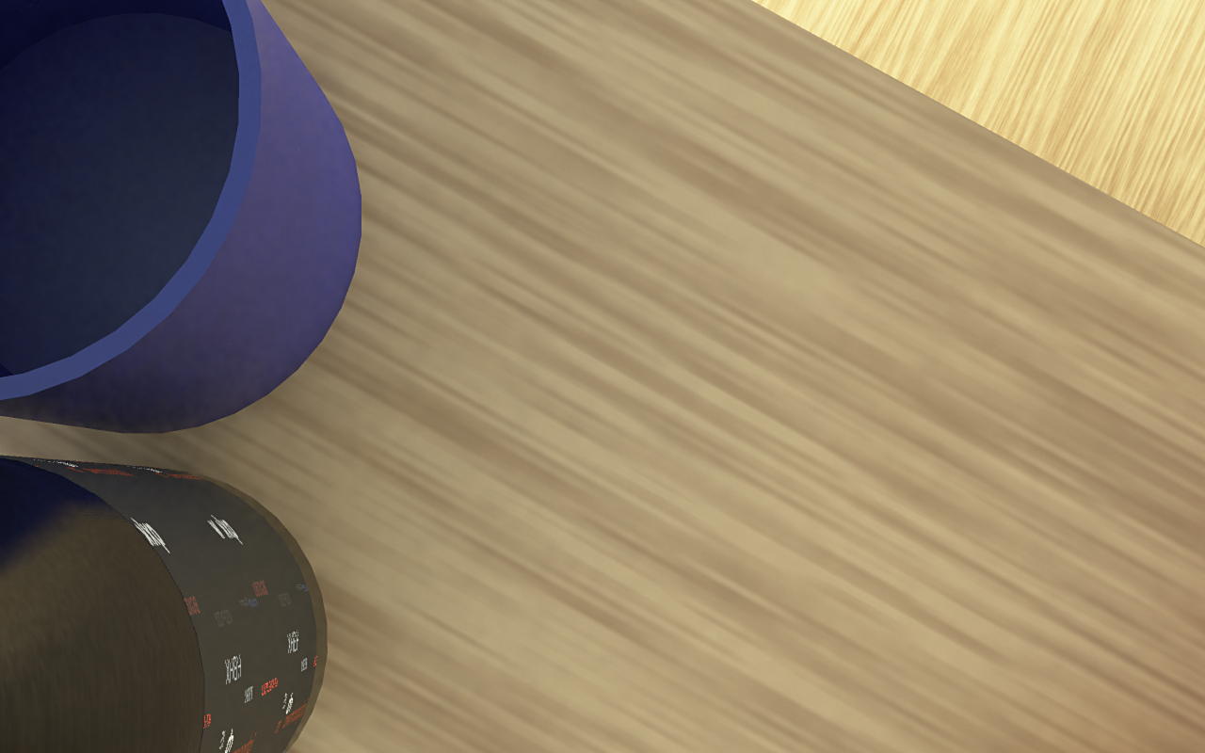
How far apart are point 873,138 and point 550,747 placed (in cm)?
13.1

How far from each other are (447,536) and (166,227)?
79 millimetres

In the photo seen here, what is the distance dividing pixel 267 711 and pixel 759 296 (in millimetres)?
127

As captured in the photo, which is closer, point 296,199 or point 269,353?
point 296,199

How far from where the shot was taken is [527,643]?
385mm

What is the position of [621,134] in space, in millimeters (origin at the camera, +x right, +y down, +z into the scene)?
(4, -46, 391)

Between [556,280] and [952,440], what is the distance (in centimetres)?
8.1

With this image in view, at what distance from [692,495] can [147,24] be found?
0.448 ft

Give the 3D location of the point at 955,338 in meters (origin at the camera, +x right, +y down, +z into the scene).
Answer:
(0.067, -0.007, 0.389)

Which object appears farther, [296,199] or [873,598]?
[873,598]

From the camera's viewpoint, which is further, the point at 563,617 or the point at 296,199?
the point at 563,617

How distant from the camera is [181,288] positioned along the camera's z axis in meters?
0.274

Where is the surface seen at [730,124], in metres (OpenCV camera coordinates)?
(0.024, -0.048, 0.391)

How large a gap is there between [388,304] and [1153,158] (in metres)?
0.591

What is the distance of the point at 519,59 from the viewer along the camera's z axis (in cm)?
39.2

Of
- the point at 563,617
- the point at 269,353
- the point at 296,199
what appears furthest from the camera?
the point at 563,617

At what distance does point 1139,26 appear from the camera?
2.969ft

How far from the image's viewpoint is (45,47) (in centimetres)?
38.8

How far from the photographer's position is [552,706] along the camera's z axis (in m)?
0.384

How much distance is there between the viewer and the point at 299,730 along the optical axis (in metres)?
0.379

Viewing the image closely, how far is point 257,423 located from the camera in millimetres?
388

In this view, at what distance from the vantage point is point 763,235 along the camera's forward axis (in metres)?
0.390

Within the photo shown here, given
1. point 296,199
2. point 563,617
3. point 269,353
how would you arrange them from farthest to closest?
point 563,617 → point 269,353 → point 296,199
